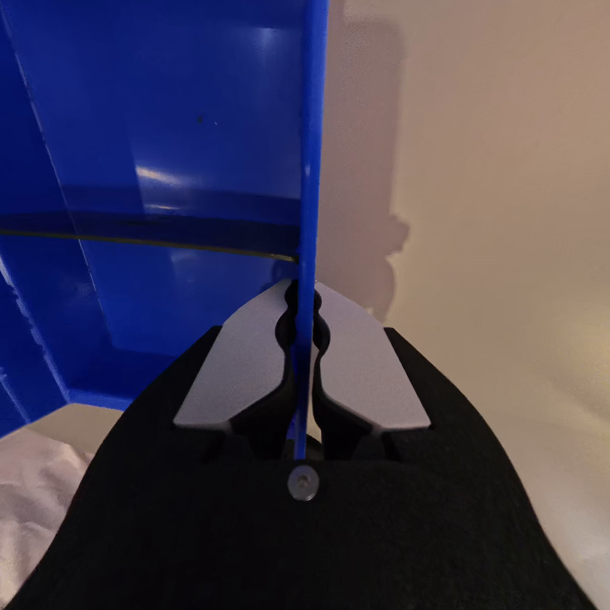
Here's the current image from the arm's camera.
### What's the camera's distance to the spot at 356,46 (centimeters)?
13.3 centimeters.

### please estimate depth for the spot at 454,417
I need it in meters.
0.065 meters.

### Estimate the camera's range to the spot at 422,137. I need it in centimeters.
14.5 centimeters.

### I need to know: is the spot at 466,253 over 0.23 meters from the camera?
No.

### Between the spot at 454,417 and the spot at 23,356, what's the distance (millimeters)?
258 millimeters.

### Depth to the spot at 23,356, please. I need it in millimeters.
177 millimeters.

